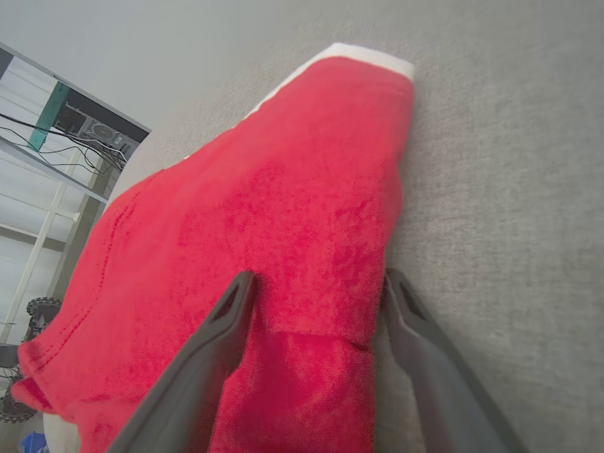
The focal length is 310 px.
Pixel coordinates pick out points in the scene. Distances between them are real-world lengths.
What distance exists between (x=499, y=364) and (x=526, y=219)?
39mm

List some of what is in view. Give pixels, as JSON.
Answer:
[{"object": "garment", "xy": [265, 208]}]

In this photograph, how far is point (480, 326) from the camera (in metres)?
0.08

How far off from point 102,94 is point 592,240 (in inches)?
36.83

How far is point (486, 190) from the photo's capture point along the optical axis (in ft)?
0.30

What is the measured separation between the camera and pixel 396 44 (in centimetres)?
15.3

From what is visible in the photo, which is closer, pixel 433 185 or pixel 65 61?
pixel 433 185

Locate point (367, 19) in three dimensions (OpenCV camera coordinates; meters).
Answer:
(0.040, -0.127, 0.185)

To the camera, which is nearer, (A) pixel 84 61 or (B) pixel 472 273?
(B) pixel 472 273

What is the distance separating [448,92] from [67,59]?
0.85 m

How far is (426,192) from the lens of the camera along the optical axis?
0.11 metres

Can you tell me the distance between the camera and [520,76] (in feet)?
0.33

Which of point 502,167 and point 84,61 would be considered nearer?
point 502,167

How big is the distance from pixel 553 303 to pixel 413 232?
4.3 cm

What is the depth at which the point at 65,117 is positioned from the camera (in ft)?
3.76

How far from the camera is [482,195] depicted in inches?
3.63

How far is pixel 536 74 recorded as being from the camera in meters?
0.10

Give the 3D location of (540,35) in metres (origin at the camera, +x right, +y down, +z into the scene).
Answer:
(0.083, -0.066, 0.101)
